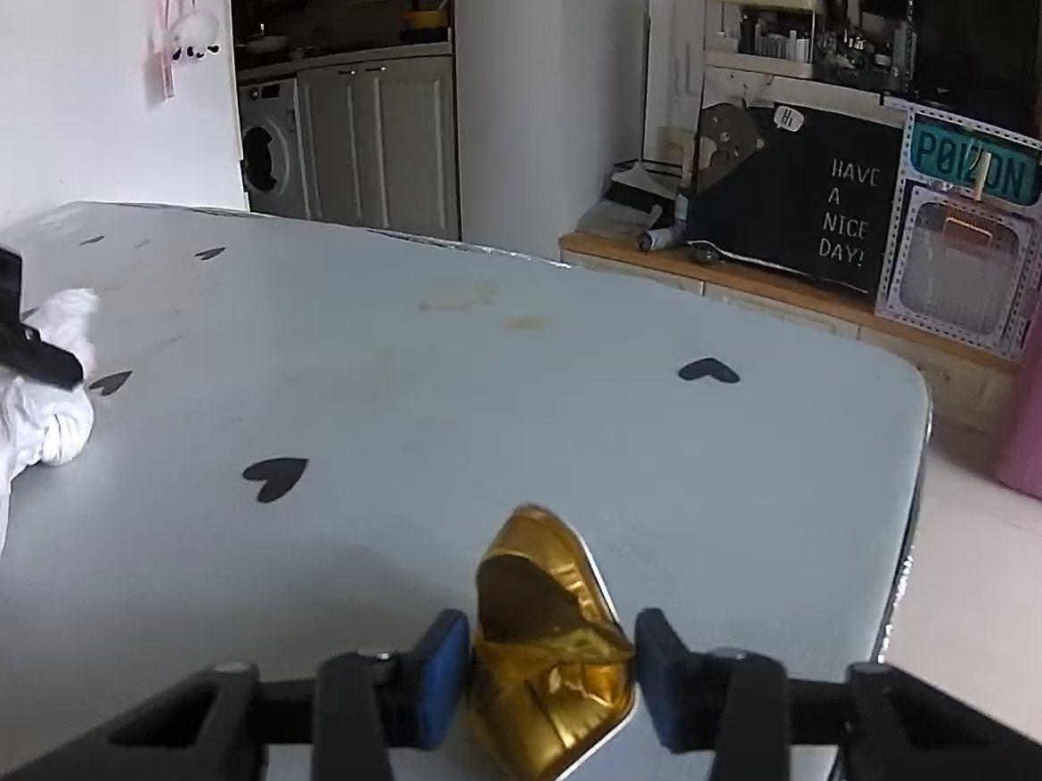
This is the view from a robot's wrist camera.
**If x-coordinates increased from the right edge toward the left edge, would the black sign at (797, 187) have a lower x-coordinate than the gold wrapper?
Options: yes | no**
yes

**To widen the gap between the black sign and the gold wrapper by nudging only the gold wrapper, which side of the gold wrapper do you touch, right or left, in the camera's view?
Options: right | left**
right

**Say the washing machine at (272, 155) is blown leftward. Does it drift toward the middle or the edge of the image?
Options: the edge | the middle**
the edge

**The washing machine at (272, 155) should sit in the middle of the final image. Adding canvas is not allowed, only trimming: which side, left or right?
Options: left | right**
right

